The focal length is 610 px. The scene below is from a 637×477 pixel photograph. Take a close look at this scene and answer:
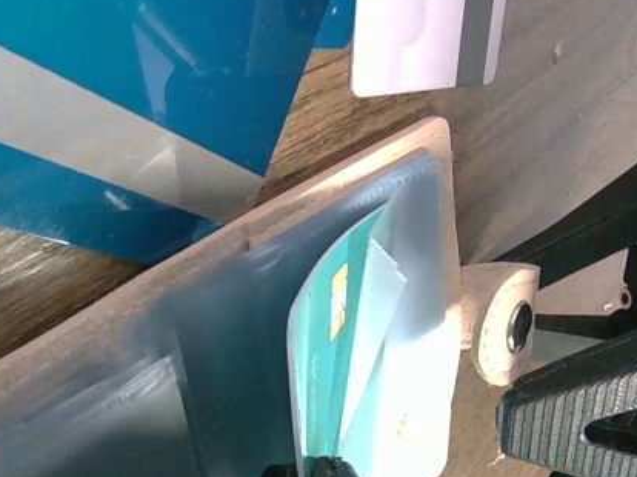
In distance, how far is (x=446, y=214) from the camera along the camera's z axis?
0.13 metres

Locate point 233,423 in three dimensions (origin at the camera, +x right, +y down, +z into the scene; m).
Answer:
(-0.013, 0.029, 0.091)

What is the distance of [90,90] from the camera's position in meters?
0.07

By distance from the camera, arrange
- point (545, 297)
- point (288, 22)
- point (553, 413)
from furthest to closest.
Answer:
point (545, 297) > point (553, 413) > point (288, 22)

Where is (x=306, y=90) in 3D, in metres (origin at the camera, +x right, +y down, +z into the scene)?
(-0.002, -0.023, 0.096)

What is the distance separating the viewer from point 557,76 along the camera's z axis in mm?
174

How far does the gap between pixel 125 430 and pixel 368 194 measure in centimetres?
5.7

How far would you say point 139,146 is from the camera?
0.242 ft

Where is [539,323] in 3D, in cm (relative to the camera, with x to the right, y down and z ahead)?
(5.8, 2.3, 15.8)

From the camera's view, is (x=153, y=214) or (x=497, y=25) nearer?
(x=153, y=214)

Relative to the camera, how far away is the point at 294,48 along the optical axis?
90 millimetres

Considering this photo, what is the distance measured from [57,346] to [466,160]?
0.10 m

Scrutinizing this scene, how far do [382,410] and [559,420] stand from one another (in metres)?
0.04

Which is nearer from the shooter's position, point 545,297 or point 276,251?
point 276,251

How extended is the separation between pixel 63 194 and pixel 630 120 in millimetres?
236

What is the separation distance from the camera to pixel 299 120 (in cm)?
9.6

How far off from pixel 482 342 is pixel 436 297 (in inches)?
0.85

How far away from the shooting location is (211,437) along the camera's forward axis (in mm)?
88

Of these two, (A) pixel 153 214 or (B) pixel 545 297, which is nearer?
(A) pixel 153 214

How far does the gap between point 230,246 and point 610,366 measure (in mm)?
72

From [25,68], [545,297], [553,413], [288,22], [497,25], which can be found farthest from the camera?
[545,297]

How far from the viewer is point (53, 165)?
66 mm

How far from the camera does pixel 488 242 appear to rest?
0.17 metres
